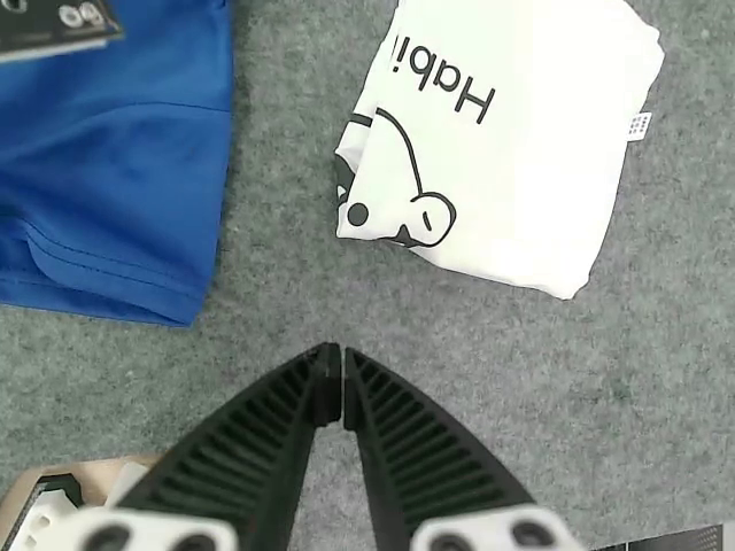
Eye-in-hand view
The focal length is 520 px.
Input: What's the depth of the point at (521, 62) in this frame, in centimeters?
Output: 26.2 centimeters
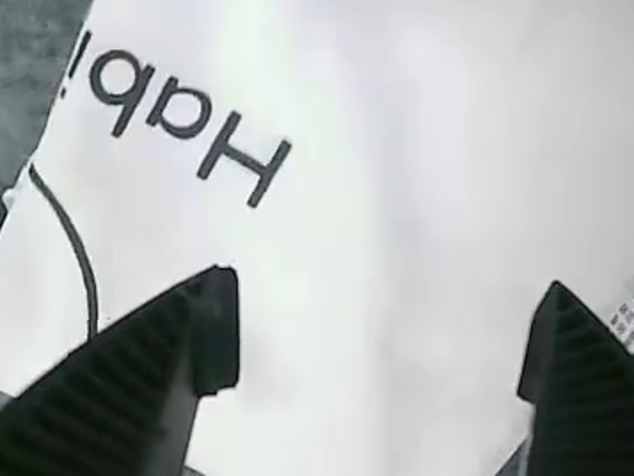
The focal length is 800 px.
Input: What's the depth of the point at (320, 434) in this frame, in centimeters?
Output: 22.4 centimeters
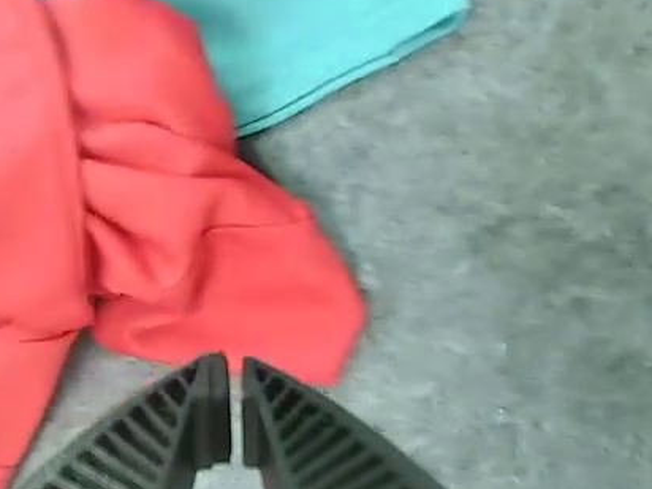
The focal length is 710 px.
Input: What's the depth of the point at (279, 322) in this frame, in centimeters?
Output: 27.3 centimeters
